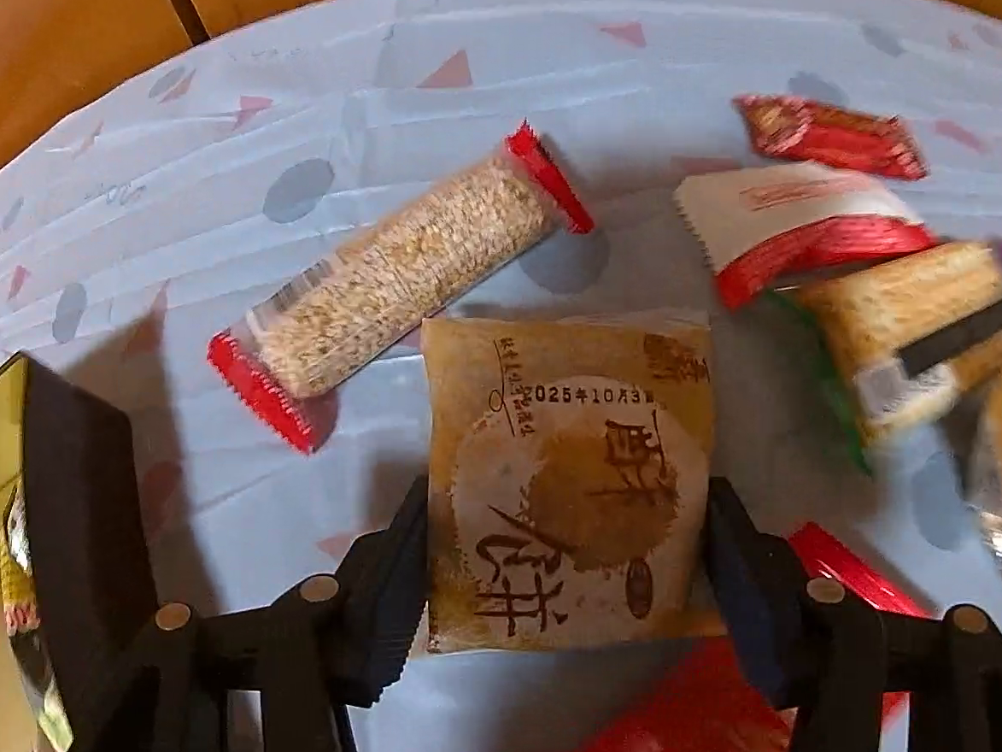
### Which is horizontally closer to the image's right edge, the brown pastry packet at x=566, y=433 or the cracker pack?
The cracker pack.

### If the image were cropped to keep only x < width / 2, would the cracker pack be cut out?
Yes.

### If a tracker's offset is estimated x minus true x (rightward positive), and it put the estimate on the white-and-red packet at x=797, y=227 when the truth was the oat bar, is the offset positive or negative?
Positive.

### If the camera faces along -z, as in OpenGL, which would have the smaller z coordinate, the small red packet at x=829, y=139 or the brown pastry packet at x=566, y=433?
The small red packet.

### Does hugging the left side of the frame give less or more clearance from the small red packet at x=829, y=139 than hugging the right side?
More.

### Scanning the image like a line of English text, which would you come to first, the white-and-red packet at x=797, y=227 or the oat bar?
The oat bar.

